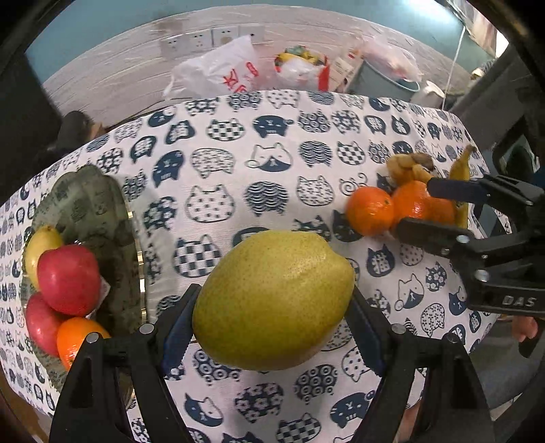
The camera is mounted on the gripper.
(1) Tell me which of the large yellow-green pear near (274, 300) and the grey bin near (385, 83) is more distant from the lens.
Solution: The grey bin
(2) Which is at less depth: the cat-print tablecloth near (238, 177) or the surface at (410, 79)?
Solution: The cat-print tablecloth near (238, 177)
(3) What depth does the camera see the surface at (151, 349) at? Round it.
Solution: Around 6 cm
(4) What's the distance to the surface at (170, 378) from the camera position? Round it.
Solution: Around 13 cm
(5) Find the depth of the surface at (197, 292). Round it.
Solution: Around 10 cm
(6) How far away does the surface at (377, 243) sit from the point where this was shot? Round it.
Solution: Around 20 cm
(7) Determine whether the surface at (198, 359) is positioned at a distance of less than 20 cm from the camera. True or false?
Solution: True
